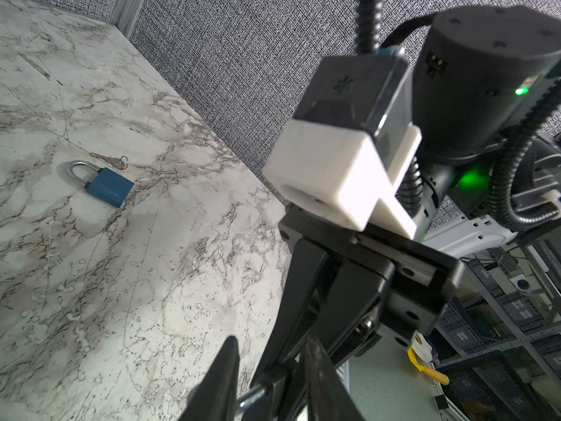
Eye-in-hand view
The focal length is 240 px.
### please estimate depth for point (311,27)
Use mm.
About 554 millimeters.

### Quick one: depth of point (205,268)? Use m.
About 0.344 meters.

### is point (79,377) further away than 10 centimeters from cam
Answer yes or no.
Yes.

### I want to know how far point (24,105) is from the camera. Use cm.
About 28.7 centimeters.

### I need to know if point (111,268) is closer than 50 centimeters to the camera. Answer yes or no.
Yes.

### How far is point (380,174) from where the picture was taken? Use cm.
About 7.8 centimeters.

